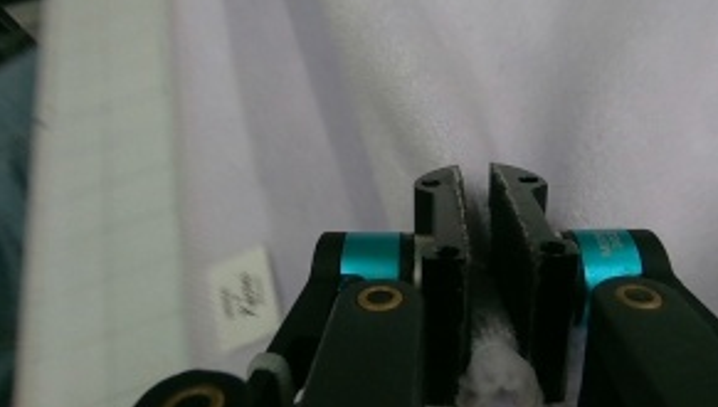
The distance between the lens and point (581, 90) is 17.0 centimetres.
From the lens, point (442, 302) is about 7.9 centimetres away.
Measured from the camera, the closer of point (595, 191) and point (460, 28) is point (595, 191).
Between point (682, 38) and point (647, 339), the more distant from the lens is point (682, 38).
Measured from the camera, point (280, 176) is 19.1 centimetres away.
